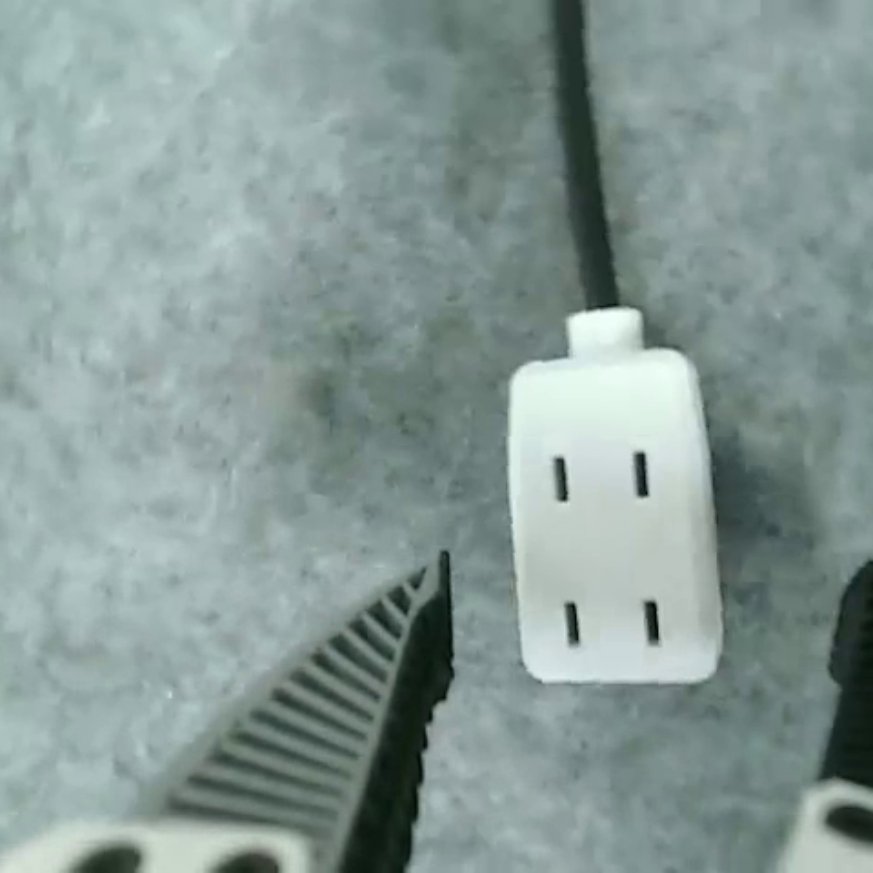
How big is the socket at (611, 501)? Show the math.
Physical span ≈ 5.4 cm
Opposite edges: (598, 309), (624, 682)
Span in the image = √((624 - 598)² + (682 - 309)²) = 374 px
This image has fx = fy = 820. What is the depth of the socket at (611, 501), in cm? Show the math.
Distance = focal length · physical span / span in the image = 820 · 5.4 / 374 = 11.8 cm
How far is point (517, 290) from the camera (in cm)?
14.1
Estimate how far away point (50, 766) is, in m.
0.184
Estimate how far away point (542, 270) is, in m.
0.139
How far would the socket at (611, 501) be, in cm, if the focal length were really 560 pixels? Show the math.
Distance = focal length · physical span / span in the image = 560 · 5.4 / 374 = 8.1 cm
